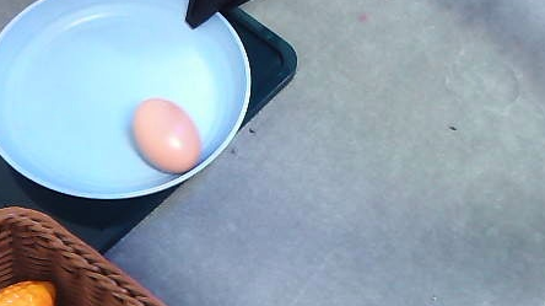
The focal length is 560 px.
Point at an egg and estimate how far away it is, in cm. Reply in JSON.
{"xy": [167, 139], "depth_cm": 40.5}
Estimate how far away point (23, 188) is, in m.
0.413
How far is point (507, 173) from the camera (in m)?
0.449
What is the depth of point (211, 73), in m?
0.462
